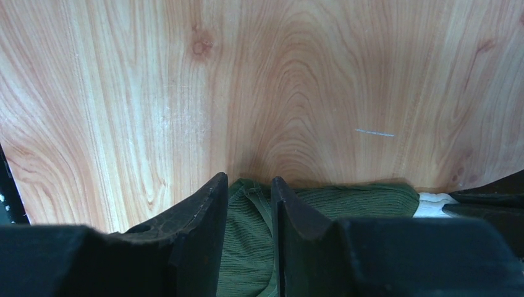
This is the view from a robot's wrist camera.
Should the hand be moved left or right to match up with the green fabric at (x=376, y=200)?
=> Right, judging by the image.
